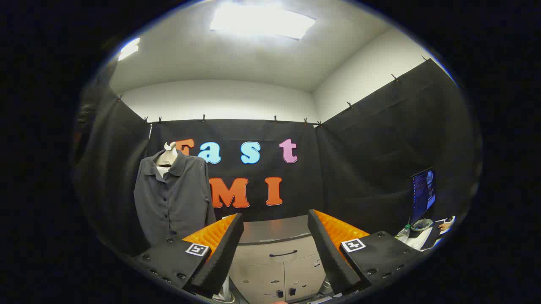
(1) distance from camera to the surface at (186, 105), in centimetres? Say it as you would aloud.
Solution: One hundred ninety-eight centimetres.
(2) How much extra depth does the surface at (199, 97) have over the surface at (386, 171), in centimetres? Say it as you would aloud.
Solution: One hundred thirty-one centimetres.
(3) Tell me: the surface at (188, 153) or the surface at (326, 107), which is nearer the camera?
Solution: The surface at (188, 153).
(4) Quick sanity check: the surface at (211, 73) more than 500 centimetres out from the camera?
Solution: No.
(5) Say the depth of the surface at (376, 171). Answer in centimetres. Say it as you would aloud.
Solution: Eighty-eight centimetres.
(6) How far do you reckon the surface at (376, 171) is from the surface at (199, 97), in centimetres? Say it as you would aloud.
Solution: Two hundred ninety-one centimetres.
